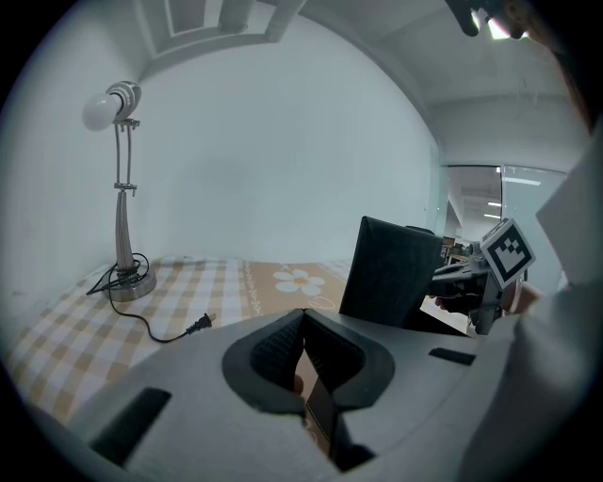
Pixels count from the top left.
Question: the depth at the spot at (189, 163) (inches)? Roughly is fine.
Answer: 15

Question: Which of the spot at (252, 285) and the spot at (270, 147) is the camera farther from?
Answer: spot at (270, 147)

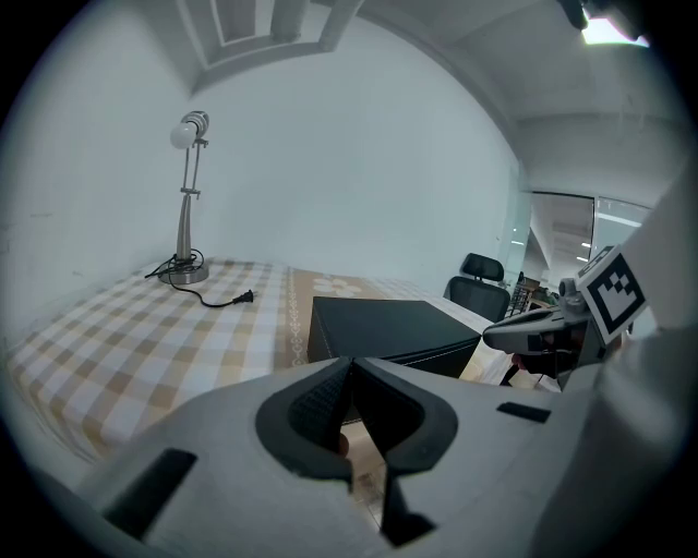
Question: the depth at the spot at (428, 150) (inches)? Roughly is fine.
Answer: 28

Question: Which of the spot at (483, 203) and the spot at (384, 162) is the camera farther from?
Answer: spot at (483, 203)

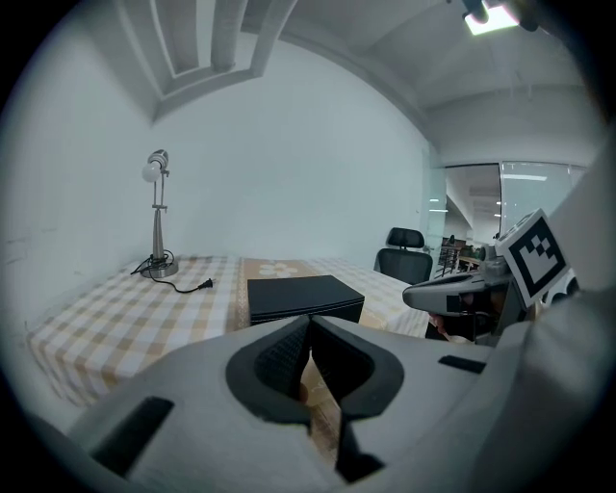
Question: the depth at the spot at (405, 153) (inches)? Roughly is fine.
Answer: 47

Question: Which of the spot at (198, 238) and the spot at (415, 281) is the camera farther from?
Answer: spot at (415, 281)

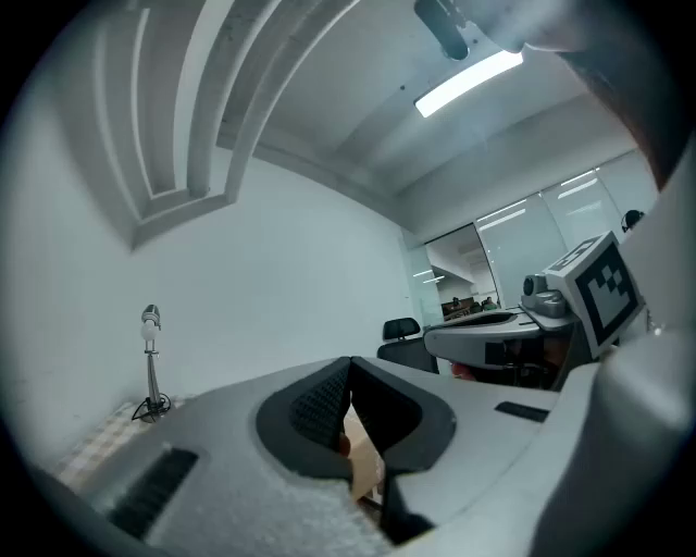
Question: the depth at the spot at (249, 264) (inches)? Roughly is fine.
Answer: 34

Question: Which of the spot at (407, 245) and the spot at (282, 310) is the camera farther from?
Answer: spot at (407, 245)

